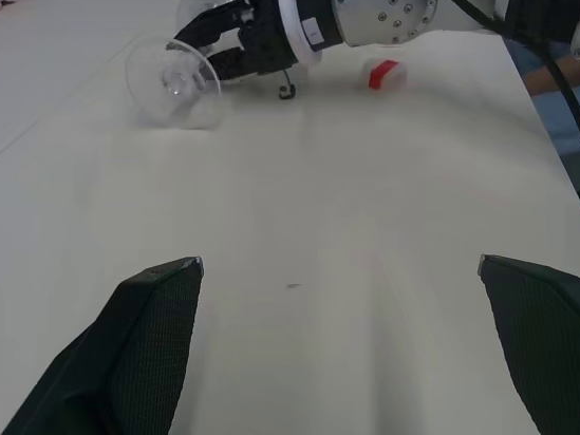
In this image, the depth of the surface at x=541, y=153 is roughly 11.5 in.
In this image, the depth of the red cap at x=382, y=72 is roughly 14.5 in.
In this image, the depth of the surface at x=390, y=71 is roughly 15.0 in.
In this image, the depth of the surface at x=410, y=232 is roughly 9.1 in.
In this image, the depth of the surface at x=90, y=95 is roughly 14.6 in.
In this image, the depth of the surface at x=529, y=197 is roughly 10.0 in.
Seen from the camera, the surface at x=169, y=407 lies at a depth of 3.1 in.
